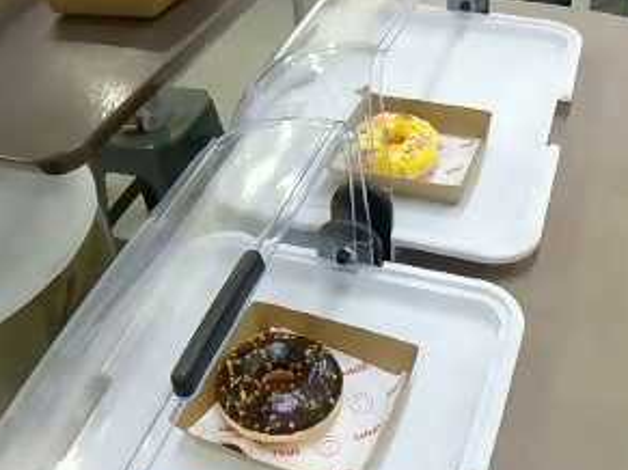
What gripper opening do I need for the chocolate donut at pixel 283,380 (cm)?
9.0 cm

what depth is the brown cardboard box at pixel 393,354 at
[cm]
59.0 cm

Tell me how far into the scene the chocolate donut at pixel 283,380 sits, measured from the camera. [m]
0.565 m

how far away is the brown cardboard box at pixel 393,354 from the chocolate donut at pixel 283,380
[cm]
8.7 cm

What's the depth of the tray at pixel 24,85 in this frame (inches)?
24.0 in

